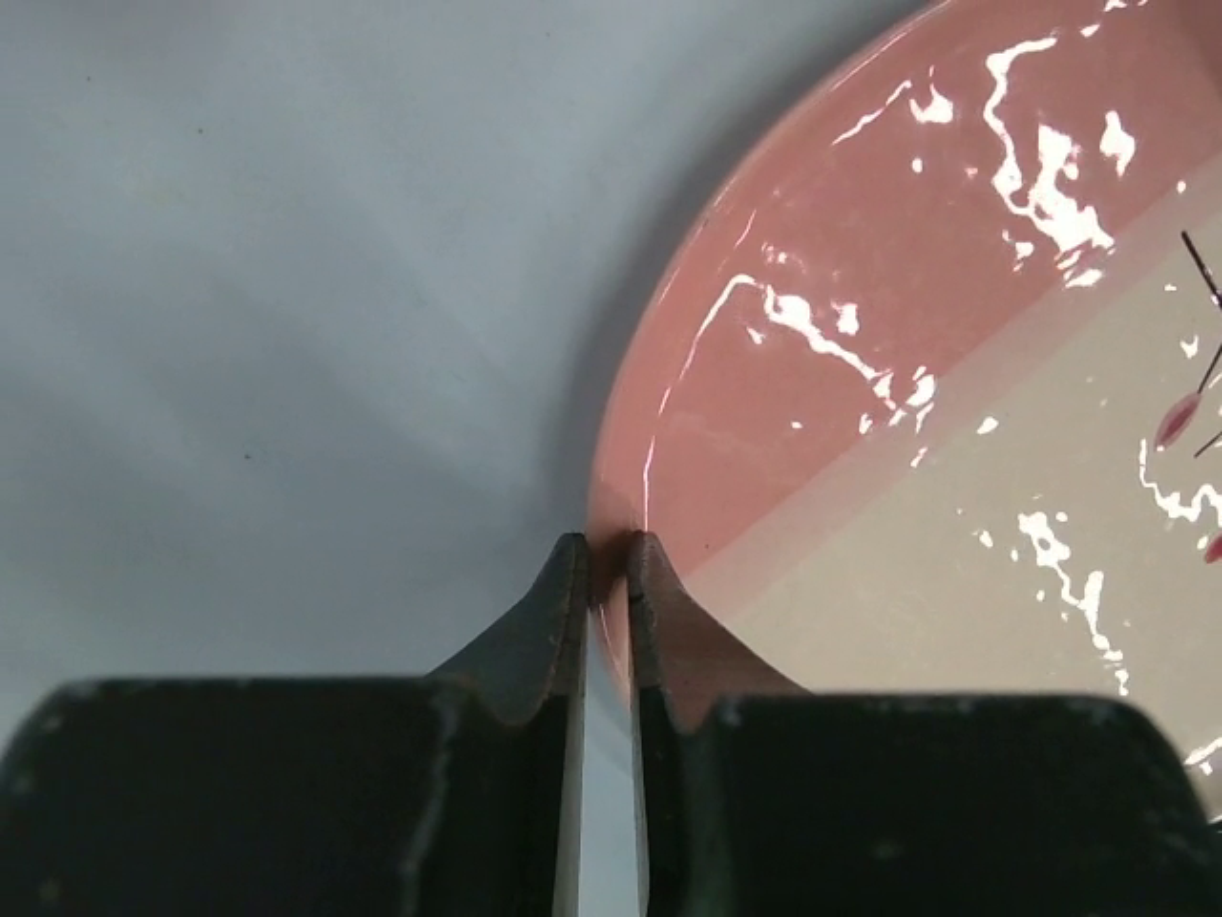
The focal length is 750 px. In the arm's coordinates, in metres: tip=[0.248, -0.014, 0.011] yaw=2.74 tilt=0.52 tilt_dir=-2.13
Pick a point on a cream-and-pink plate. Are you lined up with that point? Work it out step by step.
Cream-and-pink plate: pixel (913, 421)
Where the gripper would land: (607, 550)
Offset right in the picture ≈ 0.059 m
Offset up in the picture ≈ 0.026 m
Picture right, in the arm's axes = (cos(yaw), sin(yaw)) = (cos(2.74), sin(2.74)) = (-0.920, 0.391)
Picture up, in the arm's axes = (-sin(yaw), cos(yaw)) = (-0.391, -0.920)
Move = offset right · picture right + offset up · picture up = 0.059 · (-0.920, 0.391) + 0.026 · (-0.391, -0.920) = (-0.064, -0.001) m
Target = tip + move = (0.248, -0.014) + (-0.064, -0.001) = (0.184, -0.015) m
Distance to move = √((-0.064)² + (-0.001)²) = 0.064 m
Lined up (within 0.02 m)? 0.064 ≥ 0.02, so no
